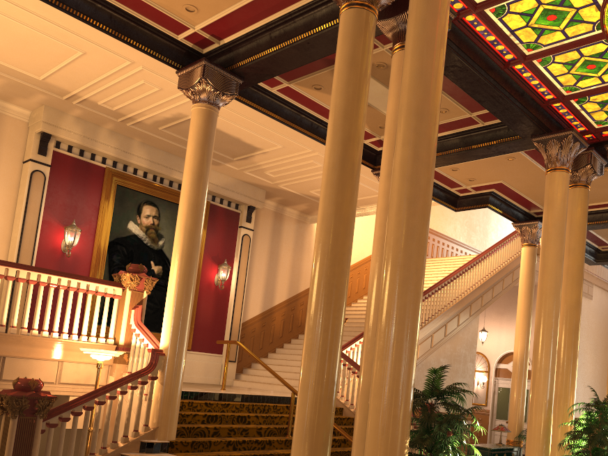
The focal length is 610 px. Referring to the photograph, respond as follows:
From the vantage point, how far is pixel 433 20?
207 inches

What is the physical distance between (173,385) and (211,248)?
22.5 feet

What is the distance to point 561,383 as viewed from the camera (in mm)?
8952

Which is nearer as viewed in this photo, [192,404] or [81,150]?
[192,404]

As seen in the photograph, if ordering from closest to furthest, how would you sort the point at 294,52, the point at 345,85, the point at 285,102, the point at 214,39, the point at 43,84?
the point at 345,85
the point at 294,52
the point at 214,39
the point at 285,102
the point at 43,84

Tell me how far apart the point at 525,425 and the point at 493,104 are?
46.6 feet

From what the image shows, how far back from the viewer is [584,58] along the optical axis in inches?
307

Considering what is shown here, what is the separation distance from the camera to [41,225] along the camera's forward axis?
11.8 metres

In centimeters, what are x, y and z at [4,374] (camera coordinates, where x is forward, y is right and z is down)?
(763, -369, 183)

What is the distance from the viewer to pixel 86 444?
751 cm

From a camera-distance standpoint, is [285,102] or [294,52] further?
[285,102]

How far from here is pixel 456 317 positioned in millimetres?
15045

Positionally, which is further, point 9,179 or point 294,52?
point 9,179

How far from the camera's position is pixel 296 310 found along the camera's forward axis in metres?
16.4

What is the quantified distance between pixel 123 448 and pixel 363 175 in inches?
313

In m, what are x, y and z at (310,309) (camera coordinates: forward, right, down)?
(5.35, 0.07, 0.72)

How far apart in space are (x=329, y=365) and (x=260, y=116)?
264 inches

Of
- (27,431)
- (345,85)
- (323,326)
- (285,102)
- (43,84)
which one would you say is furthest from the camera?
(43,84)

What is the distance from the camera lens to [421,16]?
209 inches

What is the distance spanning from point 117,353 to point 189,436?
1511 millimetres

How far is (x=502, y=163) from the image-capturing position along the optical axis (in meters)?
11.4

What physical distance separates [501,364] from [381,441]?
56.9ft

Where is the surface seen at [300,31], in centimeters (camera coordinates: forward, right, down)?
(774, -6, -232)
